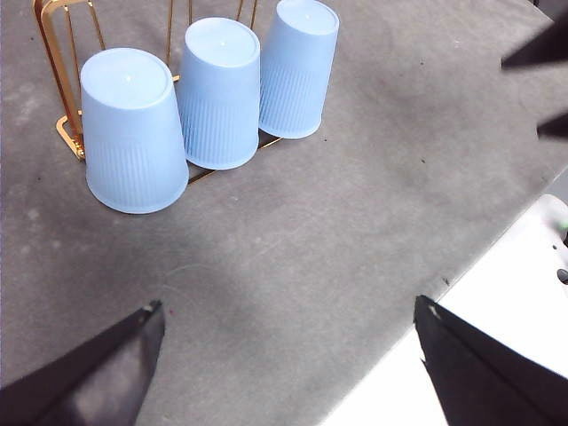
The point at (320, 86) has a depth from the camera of 39 cm.
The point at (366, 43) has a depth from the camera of 60 cm.
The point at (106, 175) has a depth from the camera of 30 cm.
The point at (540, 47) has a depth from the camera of 22 cm.
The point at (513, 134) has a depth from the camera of 58 cm.
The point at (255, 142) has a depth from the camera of 39 cm.
